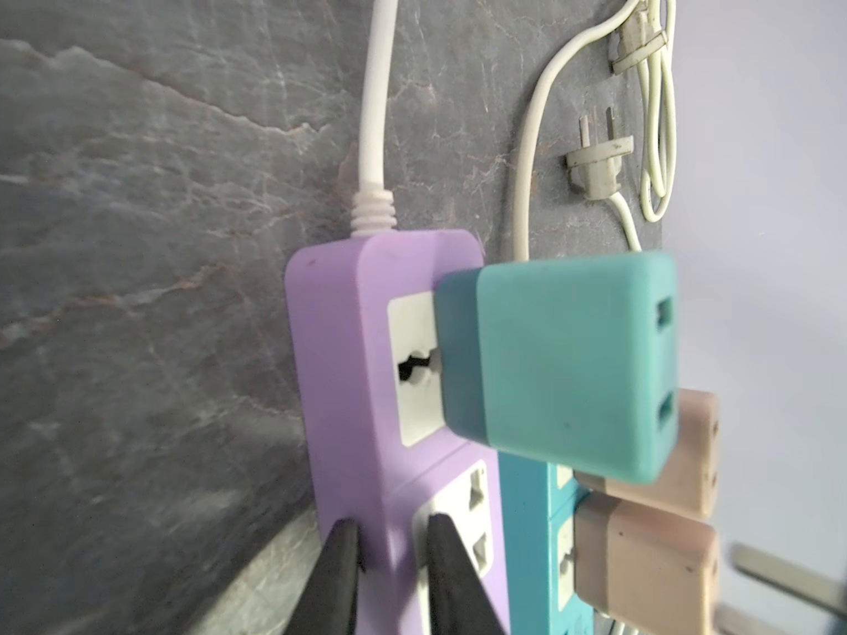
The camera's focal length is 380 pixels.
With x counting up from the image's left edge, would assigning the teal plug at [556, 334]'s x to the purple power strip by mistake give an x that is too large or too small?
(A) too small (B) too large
B
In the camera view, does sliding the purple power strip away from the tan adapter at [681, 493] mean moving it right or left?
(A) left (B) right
A
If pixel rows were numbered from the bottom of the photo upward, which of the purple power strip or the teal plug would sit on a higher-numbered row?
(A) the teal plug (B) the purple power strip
A
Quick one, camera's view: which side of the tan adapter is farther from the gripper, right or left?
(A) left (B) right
B
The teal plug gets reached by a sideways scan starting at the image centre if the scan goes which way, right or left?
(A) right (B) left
A
